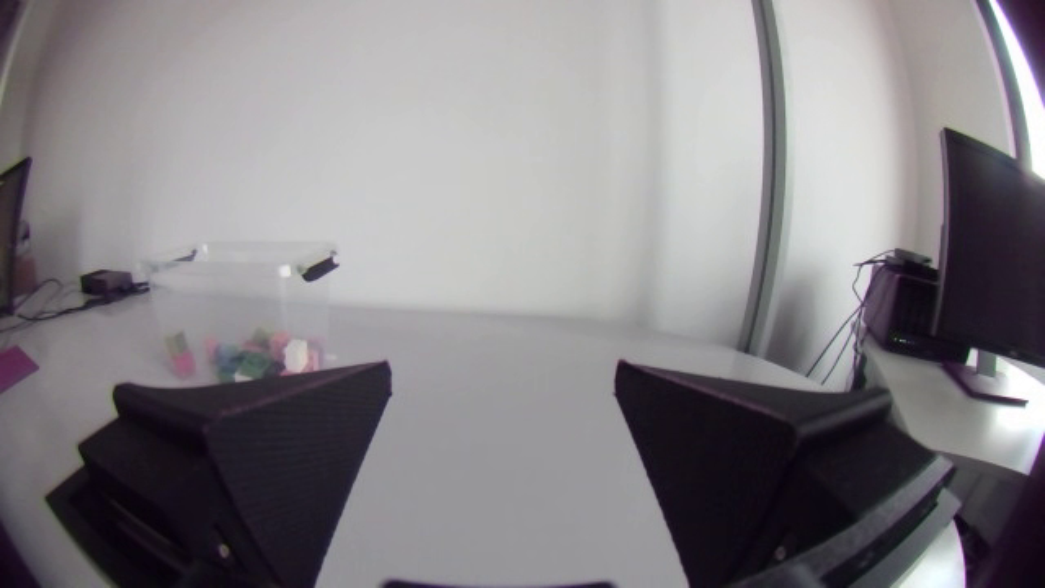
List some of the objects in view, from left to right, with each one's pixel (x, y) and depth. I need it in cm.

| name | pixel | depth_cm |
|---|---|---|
| clear plastic box | [226, 311] | 35.2 |
| colored block | [227, 353] | 37.2 |
| colored block | [253, 365] | 38.1 |
| colored block | [278, 342] | 37.8 |
| colored block | [296, 353] | 39.9 |

